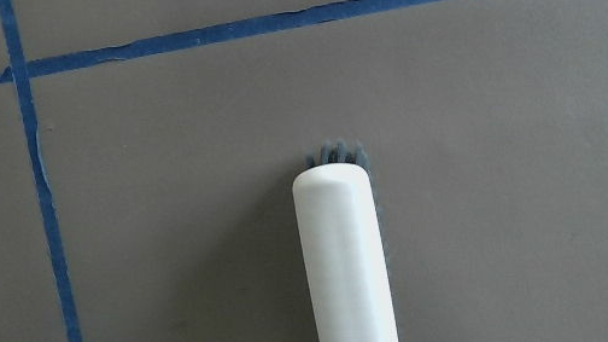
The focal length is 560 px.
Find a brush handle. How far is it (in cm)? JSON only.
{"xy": [346, 271], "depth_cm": 27.3}
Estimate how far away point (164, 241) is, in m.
0.344
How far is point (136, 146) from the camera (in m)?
0.339
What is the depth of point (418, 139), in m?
0.323
